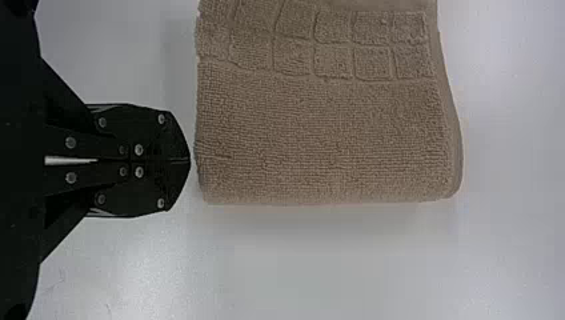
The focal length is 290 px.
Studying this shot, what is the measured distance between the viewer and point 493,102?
24.7cm

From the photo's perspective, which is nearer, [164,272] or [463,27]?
[164,272]

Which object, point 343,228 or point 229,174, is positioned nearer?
point 229,174

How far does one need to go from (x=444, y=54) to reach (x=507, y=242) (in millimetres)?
163

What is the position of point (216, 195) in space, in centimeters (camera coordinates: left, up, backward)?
(4.6, -2.4, -18.8)

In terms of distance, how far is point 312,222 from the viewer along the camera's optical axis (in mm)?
226

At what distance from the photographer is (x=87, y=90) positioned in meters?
0.233

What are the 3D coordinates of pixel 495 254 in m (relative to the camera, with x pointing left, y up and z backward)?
(-0.161, -0.074, -0.221)

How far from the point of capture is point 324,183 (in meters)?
0.192

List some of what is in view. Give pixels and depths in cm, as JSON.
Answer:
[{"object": "towel", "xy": [327, 134], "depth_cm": 19.7}]

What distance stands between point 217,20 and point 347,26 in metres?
0.094

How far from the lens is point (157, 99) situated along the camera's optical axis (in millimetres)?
235

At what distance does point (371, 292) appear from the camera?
21.8 cm

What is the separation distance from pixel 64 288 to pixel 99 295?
0.083 feet

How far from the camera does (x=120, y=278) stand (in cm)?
21.3

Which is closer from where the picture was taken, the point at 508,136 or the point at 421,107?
the point at 421,107

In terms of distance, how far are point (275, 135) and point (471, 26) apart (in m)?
0.214

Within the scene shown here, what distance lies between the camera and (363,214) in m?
0.229
